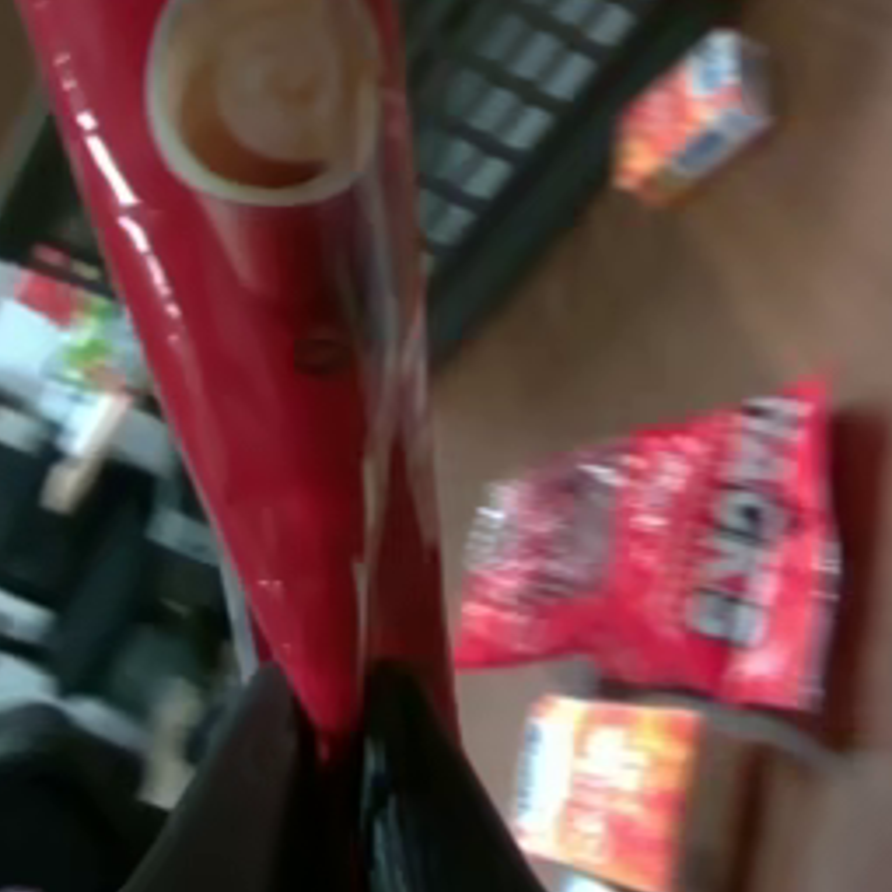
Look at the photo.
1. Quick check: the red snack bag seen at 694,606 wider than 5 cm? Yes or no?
yes
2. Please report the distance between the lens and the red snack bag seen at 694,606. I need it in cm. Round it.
35
